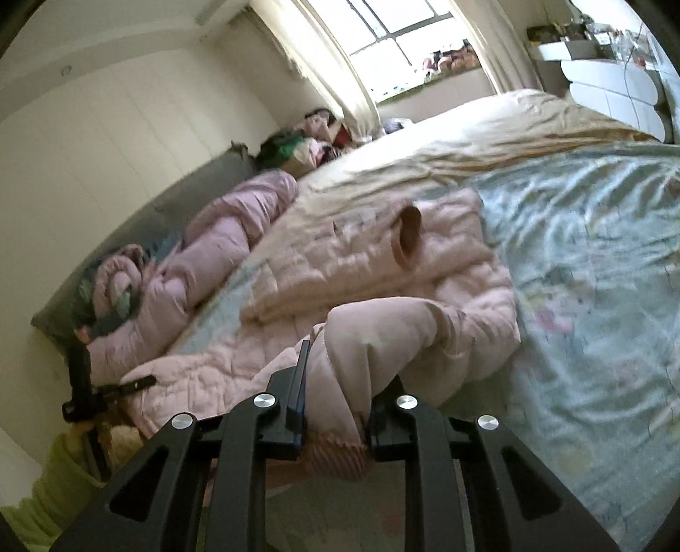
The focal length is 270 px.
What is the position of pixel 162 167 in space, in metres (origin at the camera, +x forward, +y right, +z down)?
(1.708, -1.429, -0.887)

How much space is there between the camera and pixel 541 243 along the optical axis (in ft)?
1.00

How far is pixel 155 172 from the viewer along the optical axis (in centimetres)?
166.3

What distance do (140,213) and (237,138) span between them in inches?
54.48

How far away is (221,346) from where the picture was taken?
0.53 m

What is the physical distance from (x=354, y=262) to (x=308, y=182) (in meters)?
1.47

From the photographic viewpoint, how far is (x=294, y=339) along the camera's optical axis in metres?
0.43

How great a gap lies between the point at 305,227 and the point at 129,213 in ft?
4.86

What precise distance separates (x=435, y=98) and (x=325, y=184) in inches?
73.62

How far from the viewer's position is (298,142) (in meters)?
2.08

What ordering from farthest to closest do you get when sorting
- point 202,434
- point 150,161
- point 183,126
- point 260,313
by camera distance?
1. point 183,126
2. point 150,161
3. point 260,313
4. point 202,434

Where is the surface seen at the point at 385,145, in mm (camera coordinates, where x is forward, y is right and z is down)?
(1393, 256, -739)

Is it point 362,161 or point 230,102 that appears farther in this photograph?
point 230,102

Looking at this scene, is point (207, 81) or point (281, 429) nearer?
point (281, 429)

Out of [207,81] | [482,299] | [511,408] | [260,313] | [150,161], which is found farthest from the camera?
[207,81]

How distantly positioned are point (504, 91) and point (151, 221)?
122.05 inches

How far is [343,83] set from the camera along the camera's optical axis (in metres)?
2.18

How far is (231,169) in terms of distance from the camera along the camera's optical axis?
2.01 m

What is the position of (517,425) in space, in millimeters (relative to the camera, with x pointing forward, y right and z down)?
(173, 158, 130)

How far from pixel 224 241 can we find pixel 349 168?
30.04 inches

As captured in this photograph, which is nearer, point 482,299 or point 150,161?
point 482,299

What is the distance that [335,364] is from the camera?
8.7 cm

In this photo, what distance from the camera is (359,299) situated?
1.374 ft
